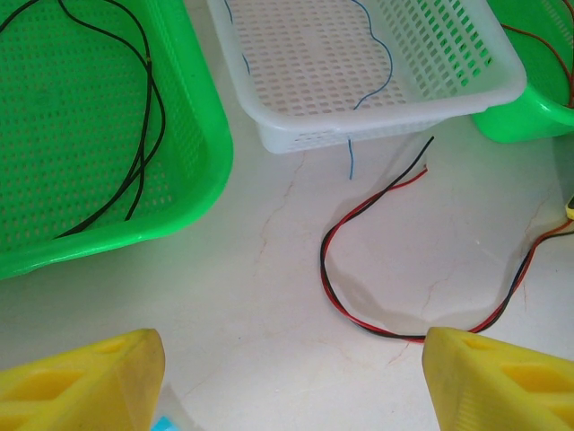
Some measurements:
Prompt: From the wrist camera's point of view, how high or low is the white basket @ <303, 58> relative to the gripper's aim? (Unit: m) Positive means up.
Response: 0.059

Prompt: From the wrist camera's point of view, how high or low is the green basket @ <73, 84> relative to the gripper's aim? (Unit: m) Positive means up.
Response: 0.040

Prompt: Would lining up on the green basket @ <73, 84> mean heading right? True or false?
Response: False

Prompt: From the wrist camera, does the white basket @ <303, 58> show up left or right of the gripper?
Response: right

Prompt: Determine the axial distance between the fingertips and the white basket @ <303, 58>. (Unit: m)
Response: 0.368

